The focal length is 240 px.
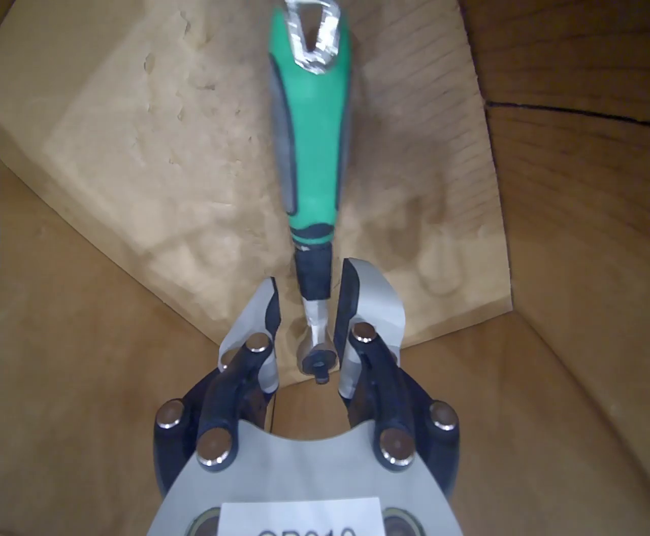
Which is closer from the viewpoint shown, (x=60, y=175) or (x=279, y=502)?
(x=279, y=502)

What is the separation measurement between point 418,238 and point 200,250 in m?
0.137

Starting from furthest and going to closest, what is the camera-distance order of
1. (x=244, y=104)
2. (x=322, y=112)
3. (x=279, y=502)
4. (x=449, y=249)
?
(x=449, y=249), (x=244, y=104), (x=322, y=112), (x=279, y=502)

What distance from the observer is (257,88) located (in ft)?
0.348

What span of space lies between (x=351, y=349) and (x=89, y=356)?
140 millimetres

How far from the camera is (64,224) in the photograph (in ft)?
0.454

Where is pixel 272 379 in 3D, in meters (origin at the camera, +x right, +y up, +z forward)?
(-0.017, -0.041, 0.086)

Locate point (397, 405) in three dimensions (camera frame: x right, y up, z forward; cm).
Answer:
(2.1, -3.9, 6.6)

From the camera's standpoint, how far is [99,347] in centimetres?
12.9

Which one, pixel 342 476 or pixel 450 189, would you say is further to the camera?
pixel 450 189

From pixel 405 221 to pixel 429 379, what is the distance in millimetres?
136

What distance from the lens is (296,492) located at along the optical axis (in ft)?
0.166

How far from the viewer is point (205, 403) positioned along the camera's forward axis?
6.7cm

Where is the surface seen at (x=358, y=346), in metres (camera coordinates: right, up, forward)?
(0.013, -0.029, 0.084)

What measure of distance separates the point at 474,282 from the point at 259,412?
0.535 feet

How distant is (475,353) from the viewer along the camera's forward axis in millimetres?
195

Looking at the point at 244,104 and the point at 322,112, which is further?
the point at 244,104

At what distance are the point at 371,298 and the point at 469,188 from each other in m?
0.090

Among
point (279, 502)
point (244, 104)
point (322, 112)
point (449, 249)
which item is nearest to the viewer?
point (279, 502)

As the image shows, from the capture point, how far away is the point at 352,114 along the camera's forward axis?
114mm

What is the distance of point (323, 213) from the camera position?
102mm

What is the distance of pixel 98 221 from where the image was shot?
0.141 metres
